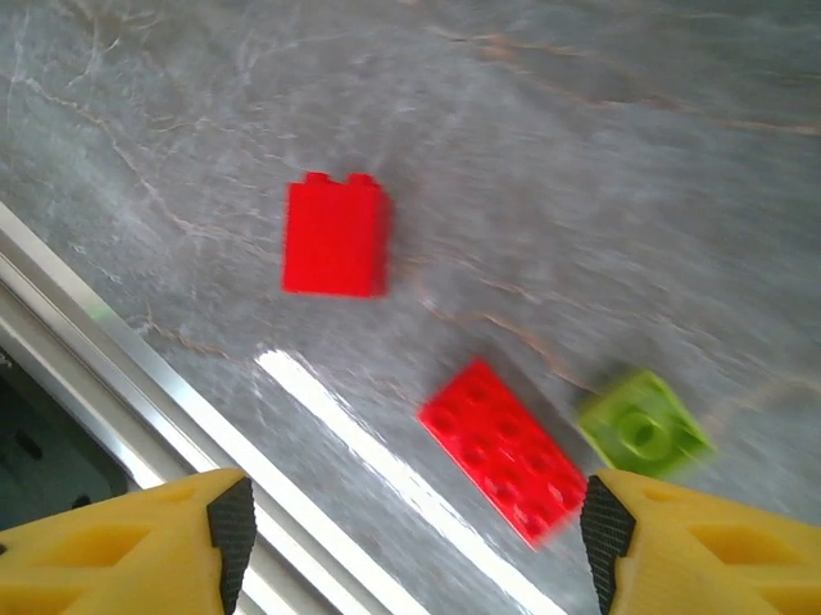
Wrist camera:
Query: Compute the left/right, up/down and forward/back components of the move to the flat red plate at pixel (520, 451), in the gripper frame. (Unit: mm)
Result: 37 to the right, 53 down and 68 forward
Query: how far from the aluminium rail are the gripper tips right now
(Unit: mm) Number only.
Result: 180
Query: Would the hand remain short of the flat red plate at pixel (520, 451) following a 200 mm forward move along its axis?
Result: No
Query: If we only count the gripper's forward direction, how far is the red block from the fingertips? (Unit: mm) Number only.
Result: 94
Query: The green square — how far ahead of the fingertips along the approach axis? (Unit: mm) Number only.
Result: 66
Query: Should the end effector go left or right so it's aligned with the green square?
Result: right
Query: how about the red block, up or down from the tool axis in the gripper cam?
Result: up
